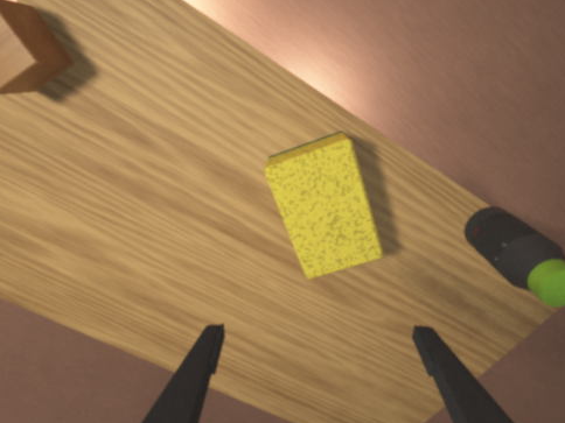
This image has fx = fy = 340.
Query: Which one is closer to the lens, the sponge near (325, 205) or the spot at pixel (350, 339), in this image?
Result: The sponge near (325, 205).
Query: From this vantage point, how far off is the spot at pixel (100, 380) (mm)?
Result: Depth: 399mm.
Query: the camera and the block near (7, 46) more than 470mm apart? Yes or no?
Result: no
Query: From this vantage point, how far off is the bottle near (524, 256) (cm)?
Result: Its depth is about 24cm.
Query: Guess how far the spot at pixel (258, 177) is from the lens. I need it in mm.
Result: Around 297mm.
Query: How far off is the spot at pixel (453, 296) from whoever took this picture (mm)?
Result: Looks like 336mm.
